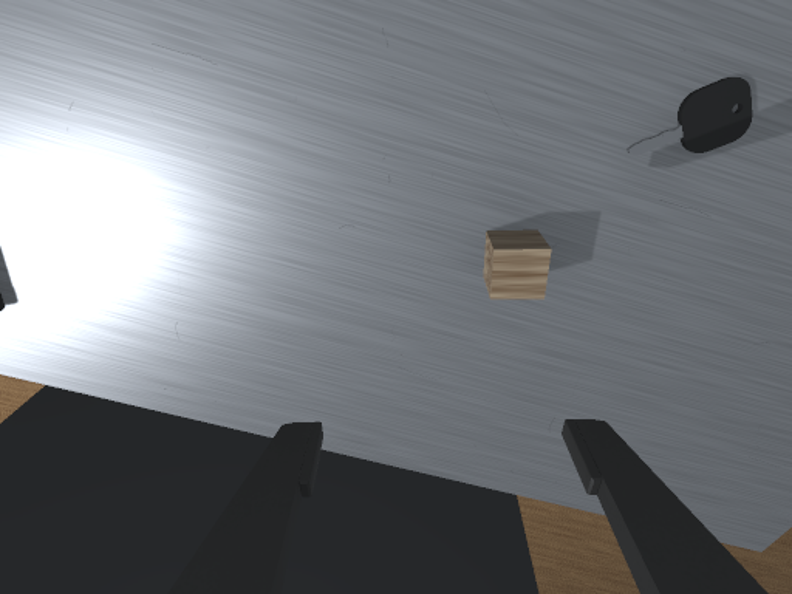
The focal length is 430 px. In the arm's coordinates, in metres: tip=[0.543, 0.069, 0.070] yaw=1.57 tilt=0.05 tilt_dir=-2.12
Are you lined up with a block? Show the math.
Block: pixel (515, 265)
Spot straight below the gripper: (431, 256)
Gap right in the image ≈ 0.037 m
Gap up in the image ≈ 0.007 m (as if seen from straight overhead; perspective puts the point's pixel below the landing spot)
Image right, in the arm's axes = (cos(yaw), sin(yaw)) = (cos(1.57), sin(1.57)) = (0.001, 1.000)
Image up, in the arm's axes = (-sin(yaw), cos(yaw)) = (-1.000, 0.001)
Move = gap right × image right + gap up × image up = 0.037 × (0.001, 1.000) + 0.007 × (-1.000, 0.001) = (-0.007, 0.037) m
New position = tip + move = (0.543, 0.069) + (-0.007, 0.037) = (0.536, 0.106) m
Distance to move = √((-0.007)² + 0.037²) = 0.038 m
Lined up (within 0.02 m)? 0.038 ≥ 0.02, so no
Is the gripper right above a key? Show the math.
Key: pixel (707, 118)
Spot straight below the gripper: (431, 256)
Gap right in the image ≈ 0.115 m
Gap up in the image ≈ 0.065 m
Image right, in the arm's axes = (cos(yaw), sin(yaw)) = (cos(1.57), sin(1.57)) = (0.001, 1.000)
Image up, in the arm's axes = (-sin(yaw), cos(yaw)) = (-1.000, 0.001)
Move = gap right × image right + gap up × image up = 0.115 × (0.001, 1.000) + 0.065 × (-1.000, 0.001) = (-0.065, 0.115) m
New position = tip + move = (0.543, 0.069) + (-0.065, 0.115) = (0.478, 0.184) m
Distance to move = √((-0.065)² + 0.115²) = 0.132 m
Lined up (within 0.02 m)? 0.132 ≥ 0.02, so no
